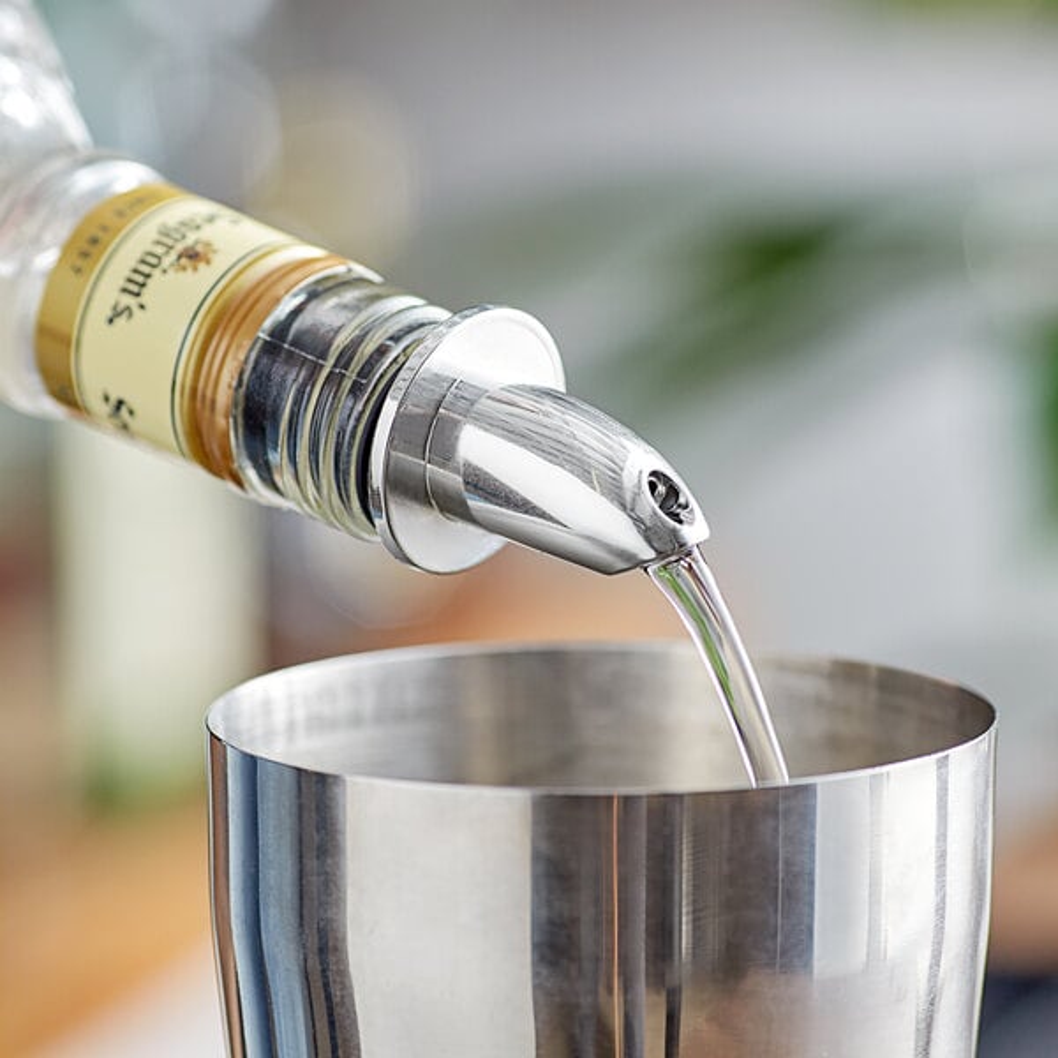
Using depth, how far is the bottle neck seen at x=323, y=392 from the stainless steel cup seen at x=595, y=857? 3 inches
camera to the clear liquid distance pls 14 inches
From this vantage point, how far off is the stainless steel cup? 12 inches
7 inches — is the pourer stopper closer than that to the camera? no
How far away from the viewer does the bottle neck sit? 14 inches
Determine the distance from the clear liquid seen at x=723, y=662 to point x=919, y=727. 1 inch
